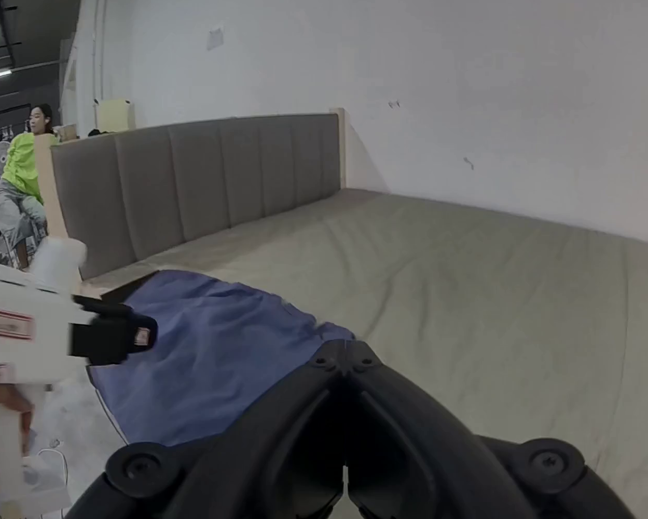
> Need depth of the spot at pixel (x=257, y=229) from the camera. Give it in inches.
35.3 in
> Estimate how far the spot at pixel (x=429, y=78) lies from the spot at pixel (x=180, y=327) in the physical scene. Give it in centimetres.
116.0 cm
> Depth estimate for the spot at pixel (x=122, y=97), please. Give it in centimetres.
319.3 cm
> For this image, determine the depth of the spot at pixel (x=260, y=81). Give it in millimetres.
1510 mm
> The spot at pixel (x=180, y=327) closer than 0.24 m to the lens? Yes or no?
no
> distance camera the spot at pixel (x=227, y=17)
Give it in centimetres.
148.0 cm
